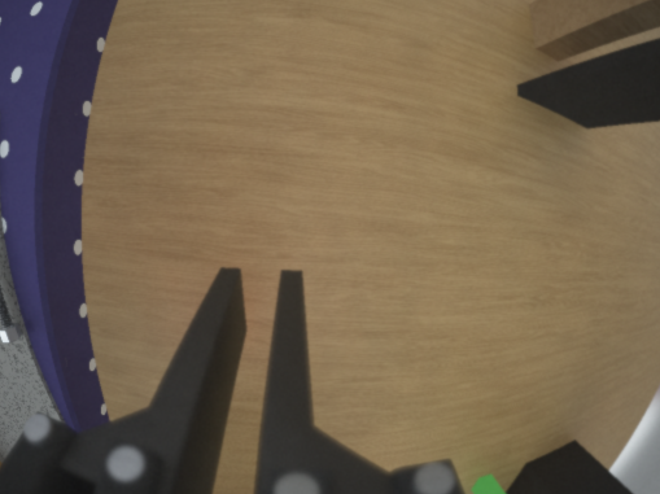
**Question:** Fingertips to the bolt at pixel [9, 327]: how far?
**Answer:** 9.5 cm

